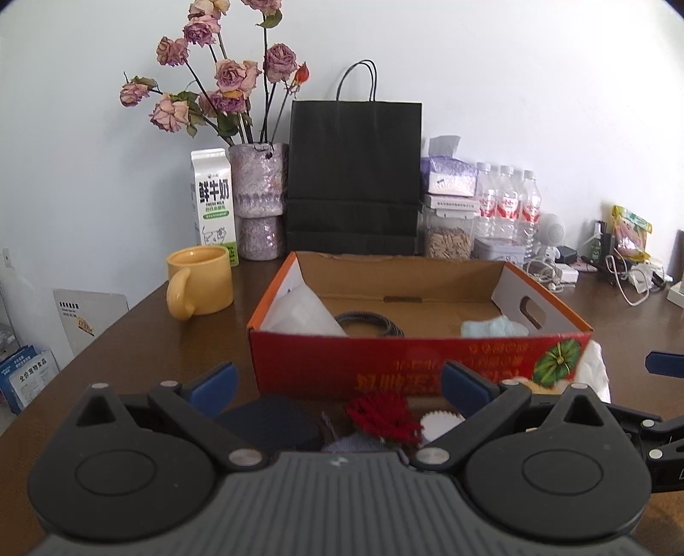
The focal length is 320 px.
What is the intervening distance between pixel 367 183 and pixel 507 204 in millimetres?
328

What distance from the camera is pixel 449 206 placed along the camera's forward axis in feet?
1.781

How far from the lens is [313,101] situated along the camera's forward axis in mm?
539

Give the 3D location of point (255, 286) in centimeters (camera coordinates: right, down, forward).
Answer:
(-14.2, 0.1, 52.1)

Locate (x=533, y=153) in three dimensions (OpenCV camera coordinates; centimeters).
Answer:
(47.0, -32.1, 62.3)

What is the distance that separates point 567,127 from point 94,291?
4.857 feet

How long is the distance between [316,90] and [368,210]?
30.4 cm

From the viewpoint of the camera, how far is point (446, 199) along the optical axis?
0.540 m

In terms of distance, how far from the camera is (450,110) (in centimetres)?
60.7

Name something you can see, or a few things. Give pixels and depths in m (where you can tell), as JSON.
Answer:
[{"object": "white lid", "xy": [440, 421], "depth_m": 0.224}, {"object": "milk carton", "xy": [214, 200], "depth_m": 0.550}, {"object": "red crocheted flower", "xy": [385, 415], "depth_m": 0.213}, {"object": "black paper bag", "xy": [353, 179], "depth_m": 0.580}, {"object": "black cable", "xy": [370, 321]}, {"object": "yellow mug", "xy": [201, 279], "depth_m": 0.397}]

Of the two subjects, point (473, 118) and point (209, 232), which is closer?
point (209, 232)

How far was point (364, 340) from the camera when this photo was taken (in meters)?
0.240

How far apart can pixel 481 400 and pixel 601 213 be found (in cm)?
91.6

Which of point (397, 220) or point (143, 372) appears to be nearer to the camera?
point (143, 372)

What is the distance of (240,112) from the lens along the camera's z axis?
1.618 ft

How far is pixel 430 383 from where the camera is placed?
25.9 centimetres

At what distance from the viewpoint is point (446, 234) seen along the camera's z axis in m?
0.596

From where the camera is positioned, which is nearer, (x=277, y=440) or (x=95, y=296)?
(x=277, y=440)
